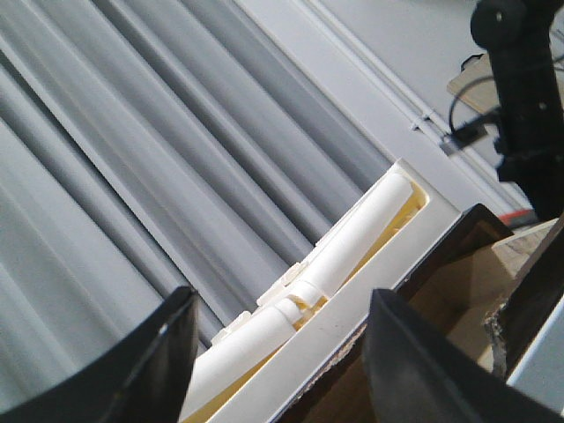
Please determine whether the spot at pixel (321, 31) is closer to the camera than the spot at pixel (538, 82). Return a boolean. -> False
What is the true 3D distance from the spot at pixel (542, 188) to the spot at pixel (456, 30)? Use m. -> Roughly 0.946 metres in a straight line.
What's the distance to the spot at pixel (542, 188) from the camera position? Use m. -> I'd say 0.466 metres.
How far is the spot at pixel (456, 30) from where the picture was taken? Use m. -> Maybe 1.259 metres.
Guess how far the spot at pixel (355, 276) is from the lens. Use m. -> 0.322 metres from the camera.
